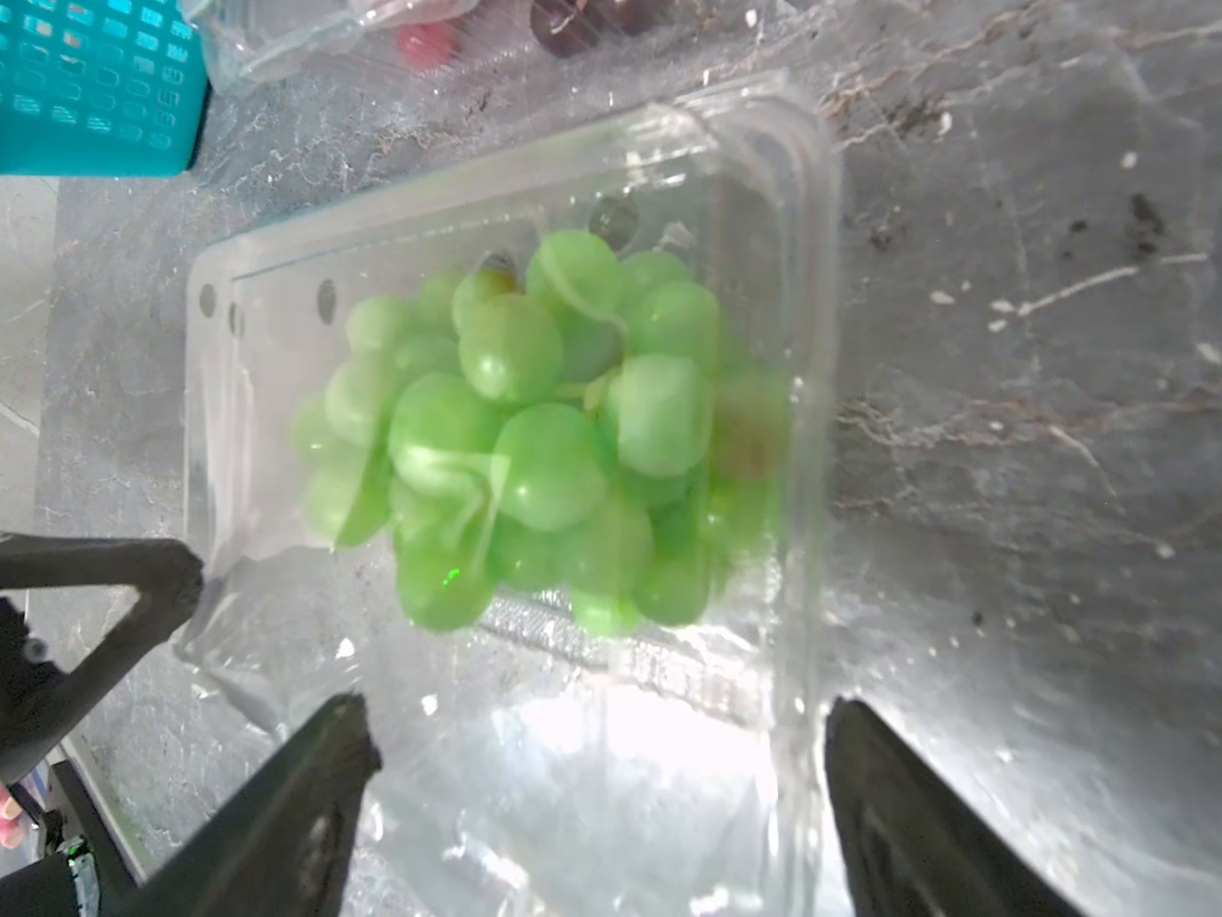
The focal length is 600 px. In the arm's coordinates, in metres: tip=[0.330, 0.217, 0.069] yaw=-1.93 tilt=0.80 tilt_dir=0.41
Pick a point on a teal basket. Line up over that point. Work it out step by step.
Teal basket: pixel (35, 44)
Spot straight below the gripper: (748, 632)
Error right in the image ≈ -0.283 m
Error up in the image ≈ 0.196 m
Image right, in the arm's axes = (cos(yaw), sin(yaw)) = (cos(-1.93), sin(-1.93)) = (-0.352, -0.936)
Image up, in the arm's axes = (-sin(yaw), cos(yaw)) = (0.936, -0.352)
Move = error right * image right + error up * image up = -0.283 * (-0.352, -0.936) + 0.196 * (0.936, -0.352) = (0.283, 0.196) m
New position = tip + move = (0.330, 0.217) + (0.283, 0.196) = (0.613, 0.413) m
Length of the move = sqrt(0.283^2 + 0.196^2) = 0.344 m
Already lined up (within 0.02 m)? 0.344 >= 0.02, so no
